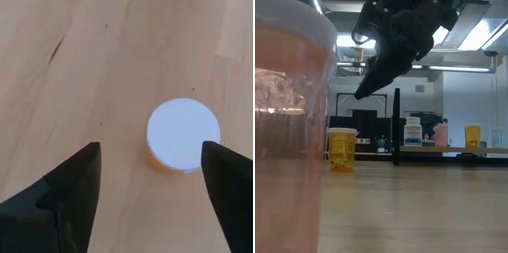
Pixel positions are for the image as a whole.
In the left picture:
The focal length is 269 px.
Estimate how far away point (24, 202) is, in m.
0.061
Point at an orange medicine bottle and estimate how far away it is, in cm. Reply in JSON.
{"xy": [182, 134], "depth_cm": 16.1}
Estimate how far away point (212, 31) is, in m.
0.260
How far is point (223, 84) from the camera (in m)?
0.244
